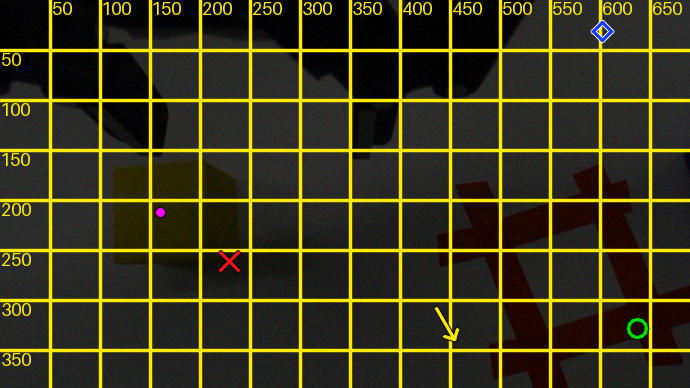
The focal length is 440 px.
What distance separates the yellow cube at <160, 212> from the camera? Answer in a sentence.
The yellow cube at <160, 212> is at a depth of 22.2 cm.
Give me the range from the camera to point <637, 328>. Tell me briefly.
The camera is separated from point <637, 328> by 24.4 cm.
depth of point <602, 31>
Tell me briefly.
The depth at point <602, 31> is 27.4 cm.
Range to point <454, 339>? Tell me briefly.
The depth of point <454, 339> is 25.0 cm.
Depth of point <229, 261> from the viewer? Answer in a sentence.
From where the picture was taken, point <229, 261> is about 26.6 cm away.
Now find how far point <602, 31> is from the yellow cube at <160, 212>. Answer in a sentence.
Measured in 3D, the distance from the yellow cube at <160, 212> to point <602, 31> is 28.2 cm.
